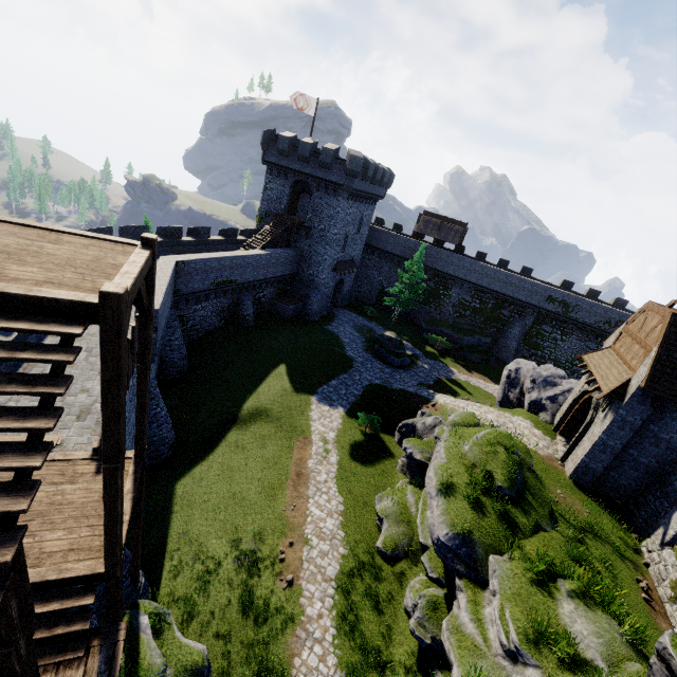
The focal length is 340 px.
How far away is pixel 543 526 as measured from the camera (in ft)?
43.7

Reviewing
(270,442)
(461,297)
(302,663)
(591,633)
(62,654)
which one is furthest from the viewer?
(461,297)

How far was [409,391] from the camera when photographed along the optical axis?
87.9 ft

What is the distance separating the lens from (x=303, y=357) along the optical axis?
2958 cm

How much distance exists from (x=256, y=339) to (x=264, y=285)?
657cm

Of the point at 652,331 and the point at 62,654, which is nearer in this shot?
the point at 62,654

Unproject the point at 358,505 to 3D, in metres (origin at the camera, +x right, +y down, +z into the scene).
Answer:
(1.00, 8.52, 17.31)

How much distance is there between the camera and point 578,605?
993 cm

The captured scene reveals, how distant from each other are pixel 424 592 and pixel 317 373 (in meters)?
17.3

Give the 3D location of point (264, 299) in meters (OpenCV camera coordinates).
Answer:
(-7.71, -4.05, 35.50)

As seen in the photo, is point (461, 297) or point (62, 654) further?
point (461, 297)

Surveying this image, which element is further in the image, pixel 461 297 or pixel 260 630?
pixel 461 297

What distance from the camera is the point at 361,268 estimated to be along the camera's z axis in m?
49.8

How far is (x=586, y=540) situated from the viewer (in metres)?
14.0

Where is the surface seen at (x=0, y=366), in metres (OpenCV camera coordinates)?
(-10.93, 0.91, 10.95)

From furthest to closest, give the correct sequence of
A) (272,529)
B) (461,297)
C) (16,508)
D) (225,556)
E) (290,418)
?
(461,297) → (290,418) → (272,529) → (225,556) → (16,508)

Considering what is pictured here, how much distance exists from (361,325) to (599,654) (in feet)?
110

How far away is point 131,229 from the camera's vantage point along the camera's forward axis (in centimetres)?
2384

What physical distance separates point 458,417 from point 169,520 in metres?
16.1

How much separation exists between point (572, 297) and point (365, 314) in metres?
24.1

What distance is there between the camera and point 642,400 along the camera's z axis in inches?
597

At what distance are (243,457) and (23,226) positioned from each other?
16671 millimetres

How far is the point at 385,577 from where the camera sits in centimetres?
1442
